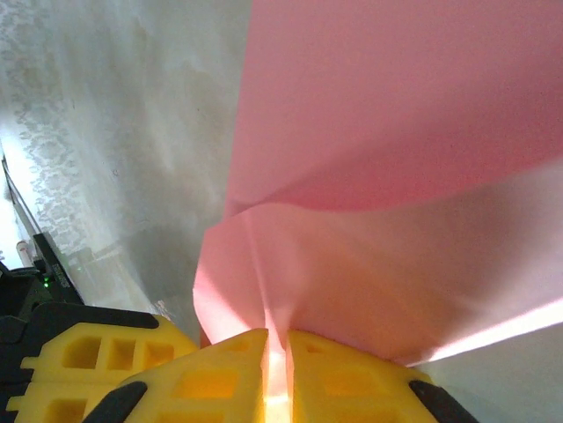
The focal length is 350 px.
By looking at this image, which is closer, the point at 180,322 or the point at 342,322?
the point at 342,322

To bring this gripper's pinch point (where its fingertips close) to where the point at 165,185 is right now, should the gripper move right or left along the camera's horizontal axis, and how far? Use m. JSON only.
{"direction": "left", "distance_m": 0.044}

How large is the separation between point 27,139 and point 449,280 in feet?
1.29

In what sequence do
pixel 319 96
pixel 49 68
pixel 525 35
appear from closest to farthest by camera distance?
pixel 525 35
pixel 319 96
pixel 49 68

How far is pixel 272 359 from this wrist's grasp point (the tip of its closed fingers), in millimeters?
11

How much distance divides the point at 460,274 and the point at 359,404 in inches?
1.09

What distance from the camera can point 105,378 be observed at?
4.21 inches

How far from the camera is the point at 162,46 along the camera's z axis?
107 millimetres

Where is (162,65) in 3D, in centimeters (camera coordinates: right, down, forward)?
(-3.8, -4.8, 11.0)

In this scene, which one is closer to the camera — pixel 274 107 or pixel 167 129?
pixel 274 107

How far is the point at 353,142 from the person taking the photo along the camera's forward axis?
0.07m

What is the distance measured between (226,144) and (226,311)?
0.179 ft

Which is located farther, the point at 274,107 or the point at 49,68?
the point at 49,68

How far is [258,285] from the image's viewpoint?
0.315 feet

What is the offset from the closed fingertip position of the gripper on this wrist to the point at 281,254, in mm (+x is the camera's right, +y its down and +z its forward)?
(-1, -26, -7)

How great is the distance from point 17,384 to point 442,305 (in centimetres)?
11.6

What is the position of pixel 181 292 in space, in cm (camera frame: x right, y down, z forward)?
(-4.2, 3.2, 14.5)

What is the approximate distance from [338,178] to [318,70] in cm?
2.1

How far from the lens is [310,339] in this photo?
0.268 ft

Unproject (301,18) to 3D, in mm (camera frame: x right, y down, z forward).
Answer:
(4, -38, 67)

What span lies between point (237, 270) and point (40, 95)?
235mm

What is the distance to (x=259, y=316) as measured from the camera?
99mm

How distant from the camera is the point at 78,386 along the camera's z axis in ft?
0.34

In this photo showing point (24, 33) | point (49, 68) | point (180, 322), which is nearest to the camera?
point (180, 322)

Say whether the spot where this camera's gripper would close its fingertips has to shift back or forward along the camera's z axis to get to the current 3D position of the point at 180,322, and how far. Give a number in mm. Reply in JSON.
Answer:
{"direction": "forward", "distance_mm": 62}

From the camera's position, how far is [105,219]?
20.2 centimetres

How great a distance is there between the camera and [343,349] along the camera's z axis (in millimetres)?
77
